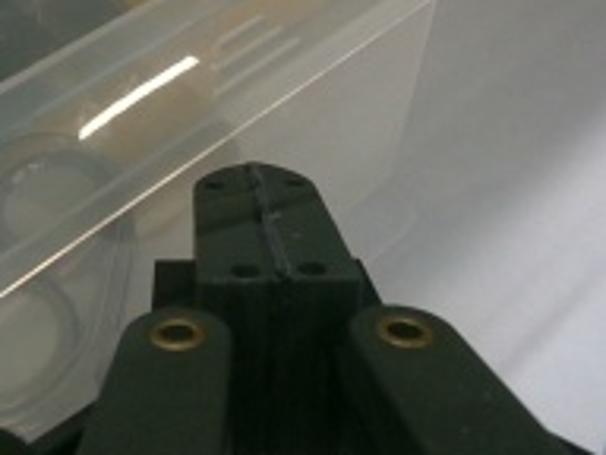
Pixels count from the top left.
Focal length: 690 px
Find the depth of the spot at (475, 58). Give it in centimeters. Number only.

22.5

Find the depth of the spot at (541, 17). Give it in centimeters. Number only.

23.8

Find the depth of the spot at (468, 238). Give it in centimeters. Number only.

18.4

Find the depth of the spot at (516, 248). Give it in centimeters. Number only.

18.3

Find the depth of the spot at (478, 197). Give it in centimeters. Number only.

19.2

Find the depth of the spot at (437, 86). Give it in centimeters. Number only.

21.7

